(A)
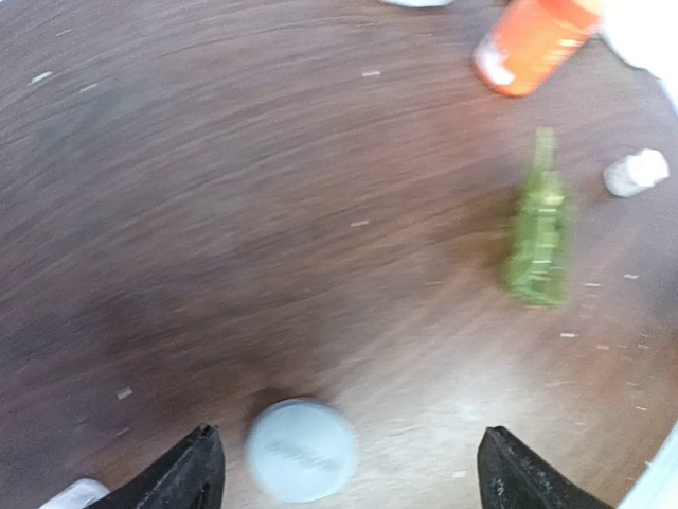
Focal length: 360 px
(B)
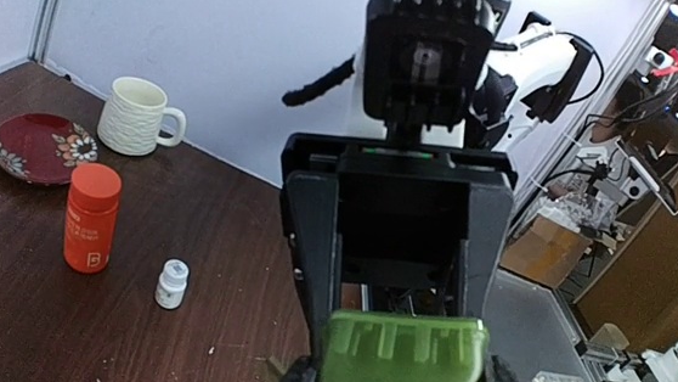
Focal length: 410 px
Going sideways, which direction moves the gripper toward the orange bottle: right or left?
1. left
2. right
1
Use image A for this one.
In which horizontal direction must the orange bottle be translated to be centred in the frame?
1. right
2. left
2
